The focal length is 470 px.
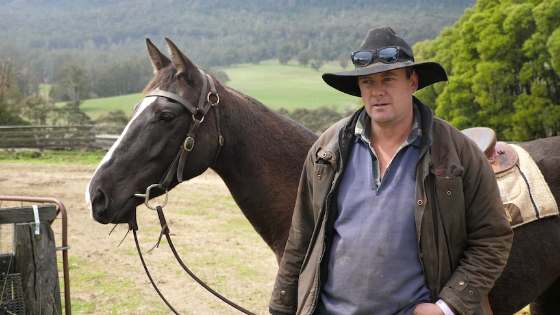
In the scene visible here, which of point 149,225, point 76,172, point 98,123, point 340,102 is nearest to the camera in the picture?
point 149,225

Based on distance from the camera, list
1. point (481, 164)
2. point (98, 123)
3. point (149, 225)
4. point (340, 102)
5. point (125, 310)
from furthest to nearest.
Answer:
point (340, 102), point (98, 123), point (149, 225), point (125, 310), point (481, 164)

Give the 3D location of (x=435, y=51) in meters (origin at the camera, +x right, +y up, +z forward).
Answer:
(9.41, 6.40, 28.28)

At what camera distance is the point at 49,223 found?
13.1 feet

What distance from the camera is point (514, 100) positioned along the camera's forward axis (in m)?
20.5

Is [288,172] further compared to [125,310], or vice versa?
[125,310]

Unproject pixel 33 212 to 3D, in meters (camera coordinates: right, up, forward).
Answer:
(-2.03, -0.45, 3.85)

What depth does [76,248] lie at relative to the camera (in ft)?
26.7

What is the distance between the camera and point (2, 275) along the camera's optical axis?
3.84 metres

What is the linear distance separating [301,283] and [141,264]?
5742 mm

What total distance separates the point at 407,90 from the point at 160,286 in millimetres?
5367

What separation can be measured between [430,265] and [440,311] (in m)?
0.19

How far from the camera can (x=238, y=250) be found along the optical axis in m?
8.41

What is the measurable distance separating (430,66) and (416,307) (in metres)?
1.11

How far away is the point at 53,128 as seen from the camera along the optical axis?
26219 mm

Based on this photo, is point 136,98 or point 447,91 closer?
point 447,91

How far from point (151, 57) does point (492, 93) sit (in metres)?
20.4

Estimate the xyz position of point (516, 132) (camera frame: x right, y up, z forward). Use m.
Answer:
(9.91, 1.06, 19.58)

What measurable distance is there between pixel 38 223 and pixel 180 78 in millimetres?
1950

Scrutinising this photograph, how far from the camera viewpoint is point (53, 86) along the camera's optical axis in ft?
236

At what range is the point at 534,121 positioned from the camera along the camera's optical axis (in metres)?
19.4

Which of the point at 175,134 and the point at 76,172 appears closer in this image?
the point at 175,134

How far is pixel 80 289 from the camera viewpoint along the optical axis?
6.34m
